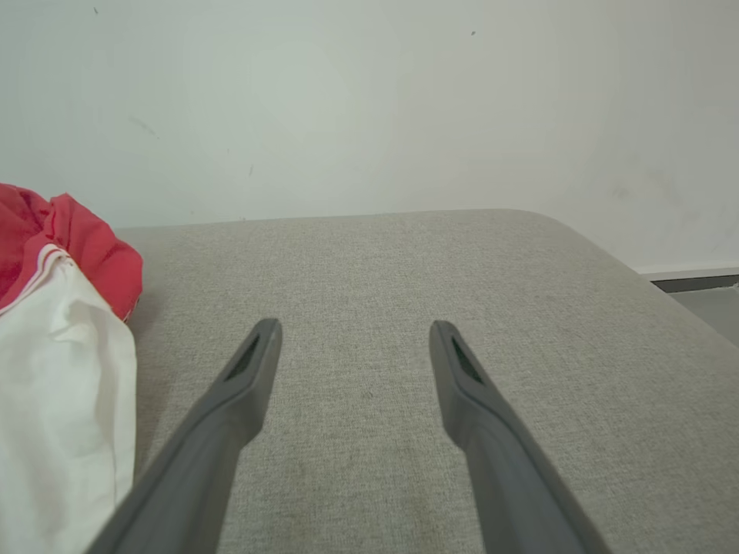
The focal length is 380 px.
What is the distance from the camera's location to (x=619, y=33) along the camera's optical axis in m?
0.604

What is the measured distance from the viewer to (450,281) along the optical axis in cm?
30.4

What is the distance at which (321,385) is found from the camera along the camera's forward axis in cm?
20.7

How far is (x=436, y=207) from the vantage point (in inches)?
28.33

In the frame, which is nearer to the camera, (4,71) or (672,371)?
(672,371)

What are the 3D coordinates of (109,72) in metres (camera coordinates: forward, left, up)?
(0.531, 0.381, 0.300)

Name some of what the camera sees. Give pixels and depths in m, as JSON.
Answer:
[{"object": "garment", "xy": [0, 338], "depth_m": 0.161}]

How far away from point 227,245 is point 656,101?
776 mm

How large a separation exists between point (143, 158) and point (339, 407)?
0.595 m

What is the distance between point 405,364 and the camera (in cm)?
22.3

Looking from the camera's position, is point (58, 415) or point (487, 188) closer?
point (58, 415)

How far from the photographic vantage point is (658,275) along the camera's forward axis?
0.882 metres

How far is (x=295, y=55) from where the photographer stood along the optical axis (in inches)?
21.86

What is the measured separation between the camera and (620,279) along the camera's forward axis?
1.094ft

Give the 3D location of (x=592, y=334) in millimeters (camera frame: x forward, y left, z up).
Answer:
(257, -149, -39)

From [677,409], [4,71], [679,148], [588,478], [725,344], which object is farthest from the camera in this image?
[679,148]

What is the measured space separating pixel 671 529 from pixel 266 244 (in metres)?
0.329

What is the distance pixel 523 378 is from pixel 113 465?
0.687 feet
